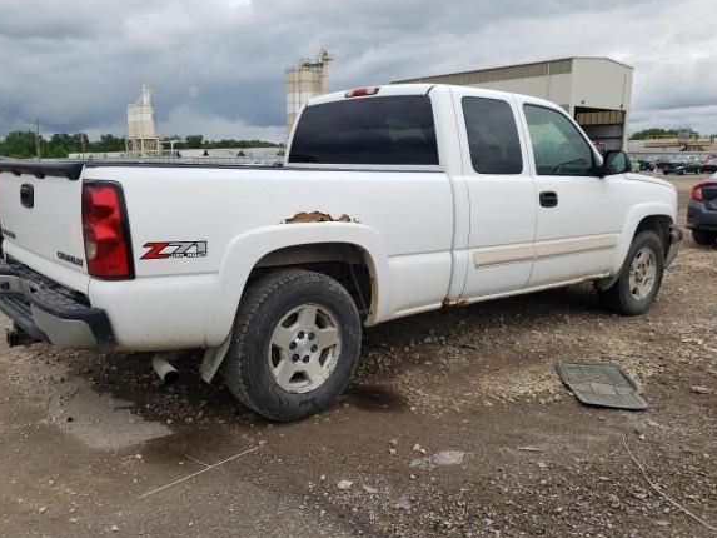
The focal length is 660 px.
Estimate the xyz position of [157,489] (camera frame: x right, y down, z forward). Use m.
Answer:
(-0.95, 1.04, 3.06)

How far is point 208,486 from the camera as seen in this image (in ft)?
10.2

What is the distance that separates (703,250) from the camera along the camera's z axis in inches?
423

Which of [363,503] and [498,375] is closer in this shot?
[363,503]

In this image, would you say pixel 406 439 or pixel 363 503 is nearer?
pixel 363 503

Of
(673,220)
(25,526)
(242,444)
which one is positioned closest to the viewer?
(25,526)

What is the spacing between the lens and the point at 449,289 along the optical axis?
444 centimetres

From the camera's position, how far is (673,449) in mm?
3551

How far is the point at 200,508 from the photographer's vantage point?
291cm

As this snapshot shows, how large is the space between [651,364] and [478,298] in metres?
1.46

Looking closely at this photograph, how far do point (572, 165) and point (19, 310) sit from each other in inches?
165

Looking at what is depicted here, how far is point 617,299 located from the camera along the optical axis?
20.3 feet

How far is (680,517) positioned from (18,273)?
3707 mm

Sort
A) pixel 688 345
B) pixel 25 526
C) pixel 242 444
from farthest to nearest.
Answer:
pixel 688 345 → pixel 242 444 → pixel 25 526

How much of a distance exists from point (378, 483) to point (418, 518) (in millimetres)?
339

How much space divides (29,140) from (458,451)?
36.6 metres

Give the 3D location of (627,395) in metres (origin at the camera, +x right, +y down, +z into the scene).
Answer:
(1.76, 0.83, 4.31)

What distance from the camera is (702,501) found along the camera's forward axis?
3.03 metres

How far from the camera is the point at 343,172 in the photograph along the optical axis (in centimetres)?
385

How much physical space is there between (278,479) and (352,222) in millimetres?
1463

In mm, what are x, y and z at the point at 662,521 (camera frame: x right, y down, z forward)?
(1318, 1094, 2853)

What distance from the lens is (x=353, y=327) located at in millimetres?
3880

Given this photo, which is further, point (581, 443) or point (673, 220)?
point (673, 220)
